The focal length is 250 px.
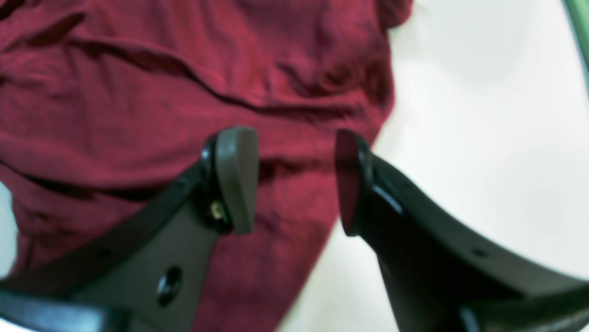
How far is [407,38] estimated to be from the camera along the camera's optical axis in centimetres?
19.6

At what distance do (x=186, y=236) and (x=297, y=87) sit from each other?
137 millimetres

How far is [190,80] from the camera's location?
0.597ft

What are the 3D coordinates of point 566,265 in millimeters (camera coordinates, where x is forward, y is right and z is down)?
(156, 171, 63)

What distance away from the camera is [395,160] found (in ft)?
0.55

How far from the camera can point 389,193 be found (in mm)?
75

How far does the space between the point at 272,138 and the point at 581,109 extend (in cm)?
23.6

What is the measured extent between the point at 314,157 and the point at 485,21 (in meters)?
0.19

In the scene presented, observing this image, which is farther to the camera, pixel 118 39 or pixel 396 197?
pixel 118 39

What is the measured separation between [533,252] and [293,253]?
0.15m

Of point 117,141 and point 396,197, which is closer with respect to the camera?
point 396,197

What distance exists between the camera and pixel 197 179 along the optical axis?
0.280 ft

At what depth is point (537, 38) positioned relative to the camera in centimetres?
20.4

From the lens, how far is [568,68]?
19.8cm

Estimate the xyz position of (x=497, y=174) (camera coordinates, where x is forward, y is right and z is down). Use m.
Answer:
(0.169, 0.136, 0.006)

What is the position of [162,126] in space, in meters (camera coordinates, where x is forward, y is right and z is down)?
(0.173, -0.091, -0.028)

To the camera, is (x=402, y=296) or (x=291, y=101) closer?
(x=402, y=296)

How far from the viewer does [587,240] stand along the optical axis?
161 mm

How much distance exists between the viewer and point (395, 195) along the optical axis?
0.241 ft

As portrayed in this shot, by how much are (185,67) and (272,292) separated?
0.532 feet

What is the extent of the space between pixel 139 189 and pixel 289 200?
0.10 m
